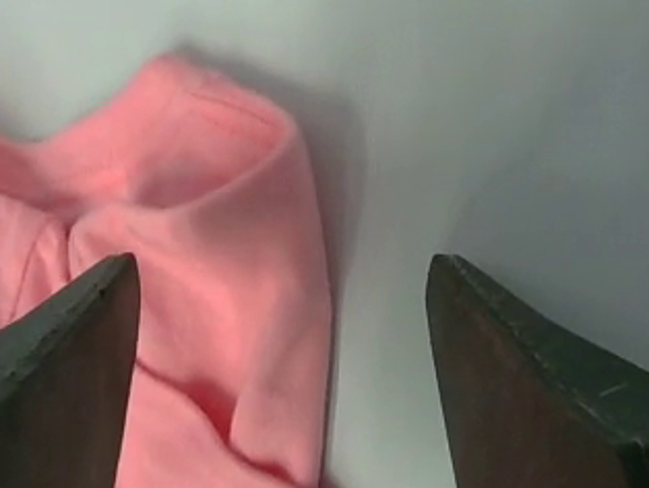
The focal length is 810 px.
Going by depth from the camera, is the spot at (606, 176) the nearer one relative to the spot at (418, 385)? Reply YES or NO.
YES

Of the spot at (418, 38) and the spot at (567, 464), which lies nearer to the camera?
The spot at (567, 464)

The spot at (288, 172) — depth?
Approx. 166 mm

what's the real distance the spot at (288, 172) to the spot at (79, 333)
Approx. 70 mm

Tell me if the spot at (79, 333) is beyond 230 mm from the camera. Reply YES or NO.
NO

